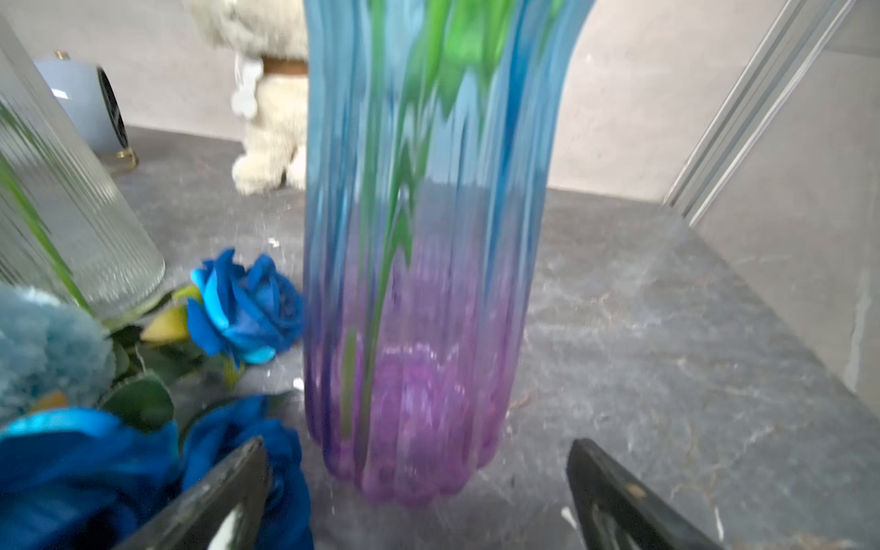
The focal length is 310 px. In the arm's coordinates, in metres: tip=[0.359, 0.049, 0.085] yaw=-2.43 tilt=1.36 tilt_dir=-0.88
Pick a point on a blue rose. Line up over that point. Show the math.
Blue rose: pixel (242, 305)
Spot straight below the gripper: (409, 527)
Offset right in the image ≈ -0.096 m
Offset up in the image ≈ 0.074 m
Image right, in the arm's axes = (cos(yaw), sin(yaw)) = (cos(-2.43), sin(-2.43)) = (-0.757, -0.653)
Image up, in the arm's axes = (-sin(yaw), cos(yaw)) = (0.653, -0.757)
Move = offset right × image right + offset up × image up = -0.096 × (-0.757, -0.653) + 0.074 × (0.653, -0.757) = (0.121, 0.007) m
Target = tip + move = (0.359, 0.049) + (0.121, 0.007) = (0.480, 0.056) m
Distance to move = √(0.121² + 0.007²) = 0.121 m
Already lined up (within 0.02 m)? 0.121 ≥ 0.02, so no
